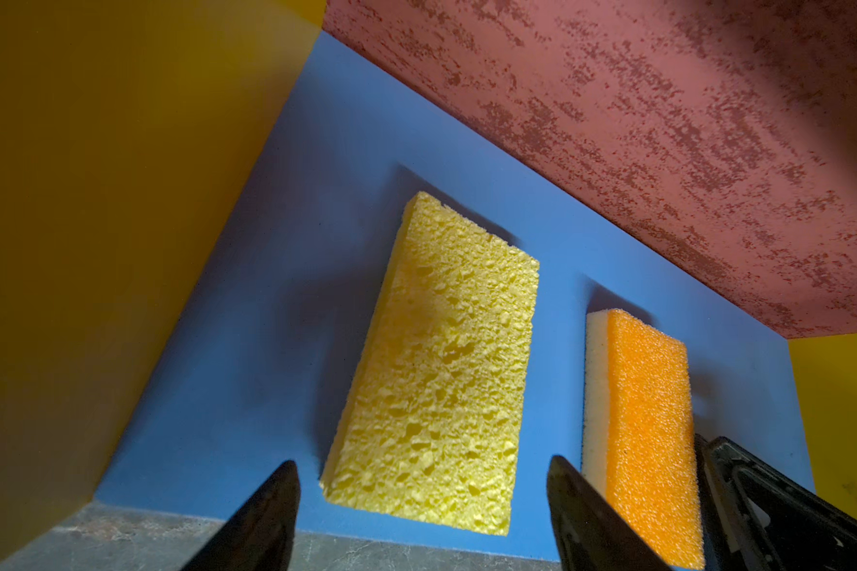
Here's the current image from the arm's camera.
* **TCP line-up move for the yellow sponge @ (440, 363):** Right: 0.7 cm / up: 0.1 cm.
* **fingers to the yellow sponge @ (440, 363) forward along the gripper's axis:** 4.6 cm.
